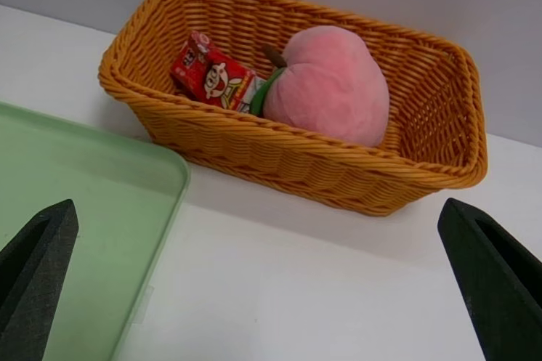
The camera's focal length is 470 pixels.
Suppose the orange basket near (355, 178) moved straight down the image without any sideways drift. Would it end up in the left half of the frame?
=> no
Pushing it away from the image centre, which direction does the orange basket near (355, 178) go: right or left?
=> right
